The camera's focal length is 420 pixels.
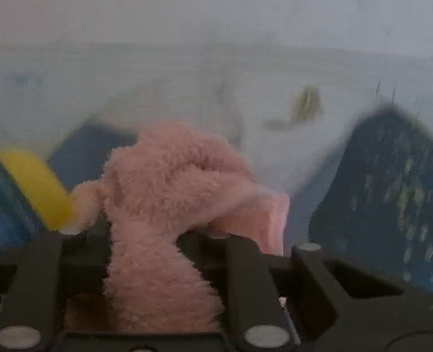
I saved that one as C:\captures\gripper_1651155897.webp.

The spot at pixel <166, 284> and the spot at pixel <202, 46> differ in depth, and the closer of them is the spot at pixel <166, 284>.
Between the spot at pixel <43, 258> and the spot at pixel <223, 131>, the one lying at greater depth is the spot at pixel <223, 131>.
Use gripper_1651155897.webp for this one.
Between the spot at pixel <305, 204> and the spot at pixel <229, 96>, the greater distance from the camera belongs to the spot at pixel <229, 96>.
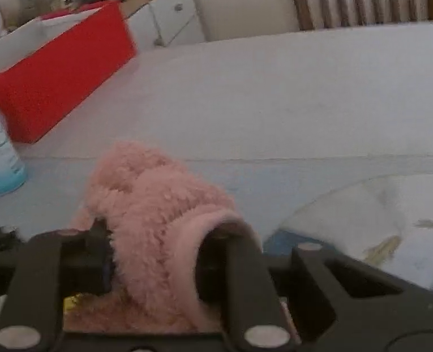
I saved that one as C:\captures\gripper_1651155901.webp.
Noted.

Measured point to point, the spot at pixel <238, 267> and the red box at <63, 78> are 540 mm apart.
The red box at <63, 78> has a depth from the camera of 554 mm.
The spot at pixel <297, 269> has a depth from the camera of 93 mm.
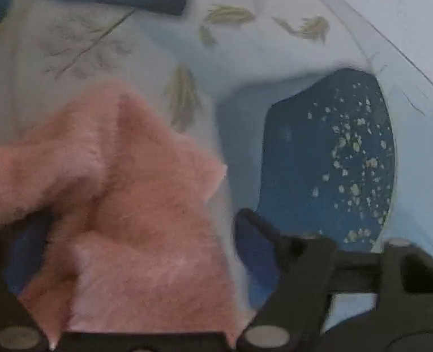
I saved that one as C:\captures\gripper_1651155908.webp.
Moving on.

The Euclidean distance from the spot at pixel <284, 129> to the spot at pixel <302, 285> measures 161 mm.
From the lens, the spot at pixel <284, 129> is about 232 mm away.
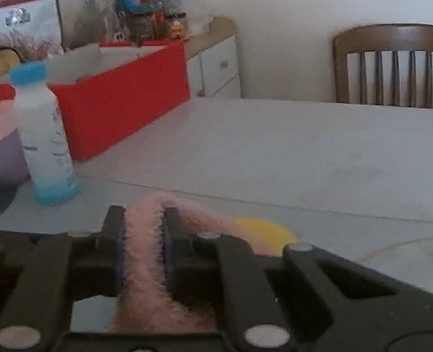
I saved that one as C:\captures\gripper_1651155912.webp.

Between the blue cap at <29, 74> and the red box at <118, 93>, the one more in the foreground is the blue cap.
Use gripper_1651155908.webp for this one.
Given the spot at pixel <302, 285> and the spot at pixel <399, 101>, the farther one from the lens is the spot at pixel <399, 101>.
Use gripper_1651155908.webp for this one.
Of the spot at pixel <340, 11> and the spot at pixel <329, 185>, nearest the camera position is the spot at pixel <329, 185>.
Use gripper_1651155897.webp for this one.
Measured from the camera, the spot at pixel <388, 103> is 251 mm away.
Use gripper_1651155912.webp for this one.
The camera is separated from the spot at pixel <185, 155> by 536 mm.
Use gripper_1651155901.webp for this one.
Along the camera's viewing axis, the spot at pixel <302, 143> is 385 mm out.
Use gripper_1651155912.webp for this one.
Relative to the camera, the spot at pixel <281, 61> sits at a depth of 1279 mm.
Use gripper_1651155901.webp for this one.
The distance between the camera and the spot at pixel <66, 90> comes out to 561 mm.
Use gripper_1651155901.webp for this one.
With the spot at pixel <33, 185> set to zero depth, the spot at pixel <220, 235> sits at -337 mm.
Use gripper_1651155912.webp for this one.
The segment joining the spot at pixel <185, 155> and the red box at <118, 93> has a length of 137 mm.
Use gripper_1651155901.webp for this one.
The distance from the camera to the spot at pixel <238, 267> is 86 mm.
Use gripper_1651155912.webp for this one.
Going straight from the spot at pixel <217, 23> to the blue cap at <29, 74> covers 951 mm.
